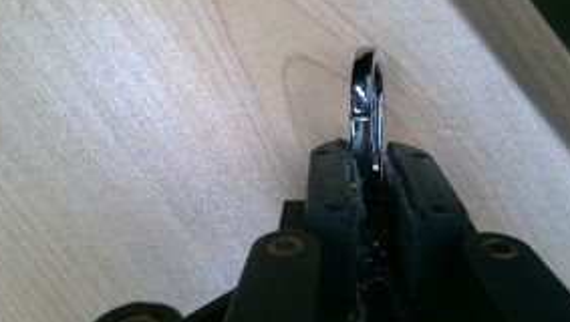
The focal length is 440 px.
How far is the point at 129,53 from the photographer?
0.379ft

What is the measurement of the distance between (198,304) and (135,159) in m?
0.04

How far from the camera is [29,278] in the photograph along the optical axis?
121 mm

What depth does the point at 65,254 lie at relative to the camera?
120 mm

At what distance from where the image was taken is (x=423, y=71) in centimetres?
10.7

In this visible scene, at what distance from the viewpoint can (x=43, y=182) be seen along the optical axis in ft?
0.39

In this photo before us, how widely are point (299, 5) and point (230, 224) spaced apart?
0.06 m

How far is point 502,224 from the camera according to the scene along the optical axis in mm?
107

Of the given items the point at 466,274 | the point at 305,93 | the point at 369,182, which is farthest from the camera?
the point at 305,93

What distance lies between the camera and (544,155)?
105mm

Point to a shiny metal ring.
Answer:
(367, 109)

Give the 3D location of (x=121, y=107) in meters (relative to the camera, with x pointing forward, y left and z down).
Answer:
(0.116, 0.041, -0.014)

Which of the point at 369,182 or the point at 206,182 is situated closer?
the point at 369,182

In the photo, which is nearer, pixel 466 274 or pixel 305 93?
pixel 466 274

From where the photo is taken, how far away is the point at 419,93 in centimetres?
10.8

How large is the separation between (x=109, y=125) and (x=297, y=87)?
1.92 inches

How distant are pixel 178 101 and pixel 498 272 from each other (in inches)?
3.33

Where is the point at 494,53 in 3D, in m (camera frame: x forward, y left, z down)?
(0.105, -0.053, -0.027)
